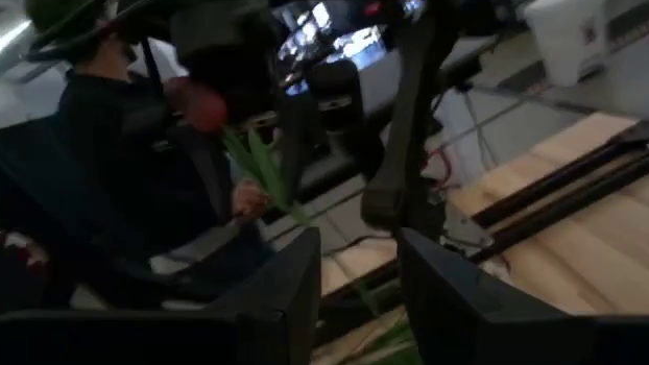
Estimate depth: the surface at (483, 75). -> 3.356 metres
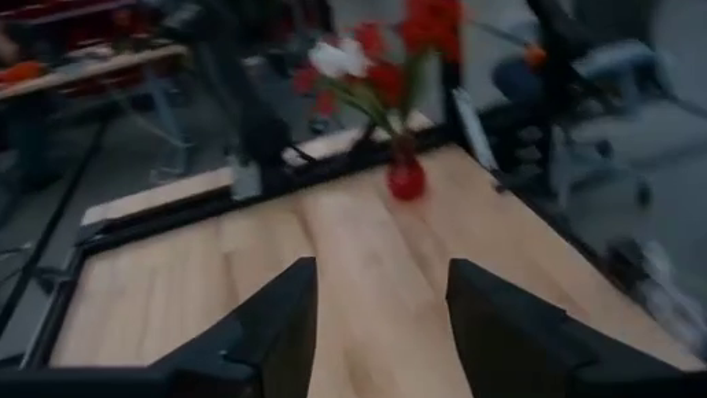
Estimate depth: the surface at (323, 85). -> 0.591 metres
